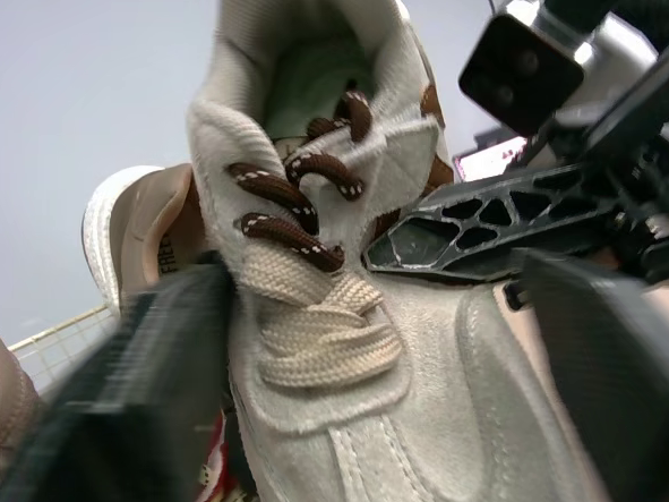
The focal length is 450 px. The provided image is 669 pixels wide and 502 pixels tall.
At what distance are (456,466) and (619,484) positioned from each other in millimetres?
25

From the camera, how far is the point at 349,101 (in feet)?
0.287

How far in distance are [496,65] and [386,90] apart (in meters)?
0.098

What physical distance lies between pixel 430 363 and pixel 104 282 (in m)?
0.228

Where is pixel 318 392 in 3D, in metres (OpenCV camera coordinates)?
(-0.003, 0.026, 0.083)

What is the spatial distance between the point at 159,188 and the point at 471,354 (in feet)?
0.669

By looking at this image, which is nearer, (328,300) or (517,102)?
(328,300)

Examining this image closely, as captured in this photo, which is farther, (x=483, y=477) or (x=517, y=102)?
(x=517, y=102)

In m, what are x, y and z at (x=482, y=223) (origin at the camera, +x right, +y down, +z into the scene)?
(0.036, -0.007, 0.110)

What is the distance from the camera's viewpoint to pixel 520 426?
8.2 cm

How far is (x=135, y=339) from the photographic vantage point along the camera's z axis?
6.4 centimetres

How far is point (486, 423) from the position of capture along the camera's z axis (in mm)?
85

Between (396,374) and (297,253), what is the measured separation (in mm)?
30

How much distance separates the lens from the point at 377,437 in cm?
8.1

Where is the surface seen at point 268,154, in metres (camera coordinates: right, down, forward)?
(-0.012, -0.019, 0.085)

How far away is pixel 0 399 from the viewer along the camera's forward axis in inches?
7.28

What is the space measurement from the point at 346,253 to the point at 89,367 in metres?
0.051

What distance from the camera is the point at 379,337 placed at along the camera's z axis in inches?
3.47

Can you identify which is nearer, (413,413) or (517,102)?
(413,413)

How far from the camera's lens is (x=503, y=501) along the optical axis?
0.256 feet

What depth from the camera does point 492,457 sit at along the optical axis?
0.082 m
